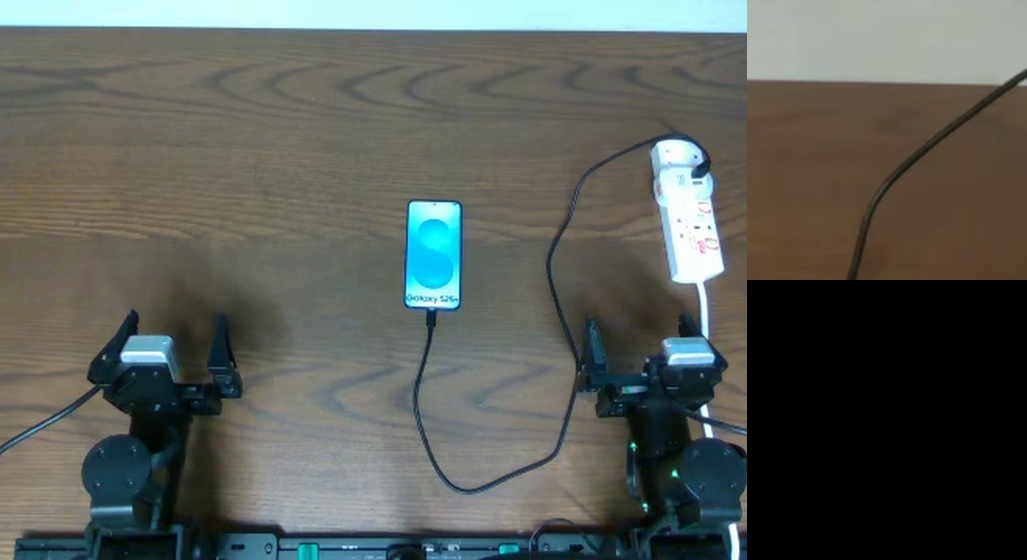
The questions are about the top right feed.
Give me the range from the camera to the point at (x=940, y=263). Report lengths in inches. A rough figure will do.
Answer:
15 inches
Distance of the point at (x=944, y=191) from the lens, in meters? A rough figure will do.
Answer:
0.45 meters
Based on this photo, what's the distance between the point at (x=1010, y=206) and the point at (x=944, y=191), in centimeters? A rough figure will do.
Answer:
5 centimeters
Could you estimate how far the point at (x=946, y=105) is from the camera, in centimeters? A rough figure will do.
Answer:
59 centimeters
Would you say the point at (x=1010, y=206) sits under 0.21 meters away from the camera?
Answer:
no
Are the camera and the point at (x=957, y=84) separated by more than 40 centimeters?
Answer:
yes
